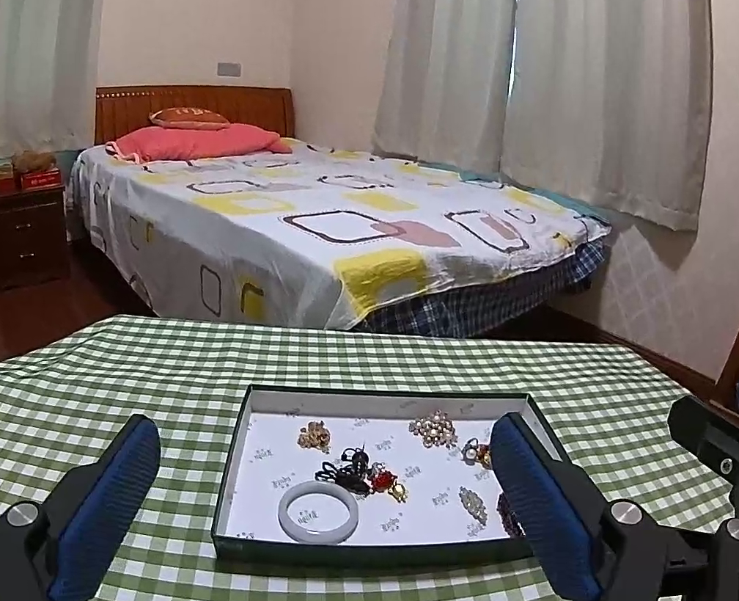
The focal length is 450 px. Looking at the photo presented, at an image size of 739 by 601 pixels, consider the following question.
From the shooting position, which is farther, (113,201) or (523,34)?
(523,34)

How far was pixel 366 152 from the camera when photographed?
2612 mm

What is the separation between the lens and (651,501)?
0.395 metres

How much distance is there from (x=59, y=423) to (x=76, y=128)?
2175 mm

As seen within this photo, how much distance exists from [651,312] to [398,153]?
1.498 metres

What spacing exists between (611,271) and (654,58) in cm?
91.7

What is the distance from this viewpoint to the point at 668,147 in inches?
54.79

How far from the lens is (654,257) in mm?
1607

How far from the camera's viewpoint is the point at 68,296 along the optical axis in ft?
5.722

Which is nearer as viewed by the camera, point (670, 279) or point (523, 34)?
point (670, 279)

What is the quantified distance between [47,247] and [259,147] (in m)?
1.229

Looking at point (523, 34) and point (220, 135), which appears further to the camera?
point (220, 135)

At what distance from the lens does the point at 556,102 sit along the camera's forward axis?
1.675 meters

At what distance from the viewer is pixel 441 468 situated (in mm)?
440

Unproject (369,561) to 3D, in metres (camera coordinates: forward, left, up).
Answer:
(0.312, -0.004, -0.203)

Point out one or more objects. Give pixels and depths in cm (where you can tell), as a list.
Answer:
- nightstand (22,235): 166.7 cm
- shallow dark-rimmed tray (238,464): 40.3 cm
- white bangle (318,511)
- bed (326,221): 101.7 cm
- gold brooch (314,436): 45.7 cm

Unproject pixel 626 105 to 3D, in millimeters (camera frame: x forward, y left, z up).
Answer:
(1481, -1048, 768)

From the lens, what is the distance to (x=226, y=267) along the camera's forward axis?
95.3 cm
